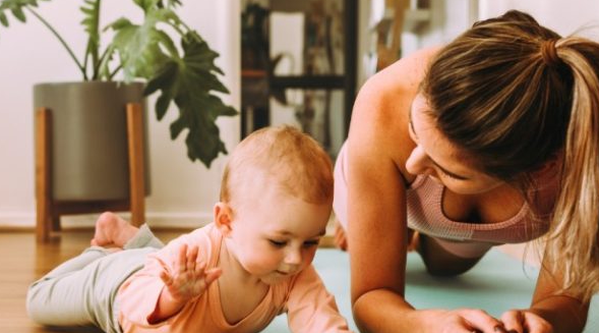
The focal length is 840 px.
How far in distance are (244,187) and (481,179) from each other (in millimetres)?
305

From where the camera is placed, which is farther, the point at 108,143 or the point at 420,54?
the point at 108,143

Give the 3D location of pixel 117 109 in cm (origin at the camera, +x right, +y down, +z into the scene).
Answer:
(-62, -19, 284)

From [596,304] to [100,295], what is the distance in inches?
37.7

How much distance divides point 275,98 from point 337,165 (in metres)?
4.95

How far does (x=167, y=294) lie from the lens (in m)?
1.13

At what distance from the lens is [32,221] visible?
127 inches

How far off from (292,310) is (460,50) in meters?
0.46

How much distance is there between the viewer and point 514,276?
6.78 feet

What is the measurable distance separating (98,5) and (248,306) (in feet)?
6.40

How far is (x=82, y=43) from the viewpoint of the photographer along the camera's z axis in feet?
10.7

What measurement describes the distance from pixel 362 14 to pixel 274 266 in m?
5.43

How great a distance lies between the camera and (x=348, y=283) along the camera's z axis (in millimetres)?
1899

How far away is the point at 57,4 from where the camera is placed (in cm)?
326

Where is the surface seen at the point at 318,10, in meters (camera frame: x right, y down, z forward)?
(0.15, -1.22, 6.53)

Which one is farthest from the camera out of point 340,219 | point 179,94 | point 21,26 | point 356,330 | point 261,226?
point 21,26

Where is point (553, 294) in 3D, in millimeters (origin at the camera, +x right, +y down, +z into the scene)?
(353, 178, 1178)

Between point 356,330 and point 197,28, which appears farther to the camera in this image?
point 197,28

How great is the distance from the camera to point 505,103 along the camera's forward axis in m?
0.91

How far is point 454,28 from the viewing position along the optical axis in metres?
3.92

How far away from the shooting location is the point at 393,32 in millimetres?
4459

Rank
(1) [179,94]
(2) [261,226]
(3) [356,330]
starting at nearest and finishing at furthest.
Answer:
(2) [261,226] → (3) [356,330] → (1) [179,94]

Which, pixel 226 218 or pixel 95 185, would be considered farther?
pixel 95 185
